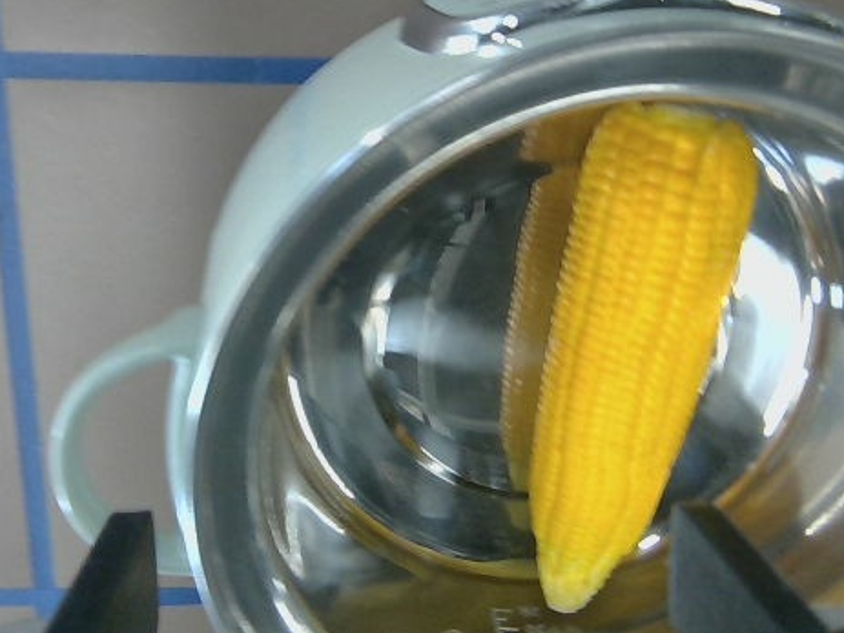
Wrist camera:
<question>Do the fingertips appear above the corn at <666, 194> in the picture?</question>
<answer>no</answer>
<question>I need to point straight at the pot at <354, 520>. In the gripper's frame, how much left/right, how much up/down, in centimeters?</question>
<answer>left by 0.8 cm, down by 5.8 cm</answer>
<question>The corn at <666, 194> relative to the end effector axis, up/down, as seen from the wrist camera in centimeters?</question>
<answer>up by 5.7 cm</answer>
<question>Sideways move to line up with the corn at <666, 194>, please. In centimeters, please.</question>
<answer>right by 8.0 cm</answer>
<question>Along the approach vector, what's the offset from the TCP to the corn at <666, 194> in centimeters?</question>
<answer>approx. 8.4 cm</answer>
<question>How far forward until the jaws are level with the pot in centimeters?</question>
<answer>approx. 12.5 cm</answer>
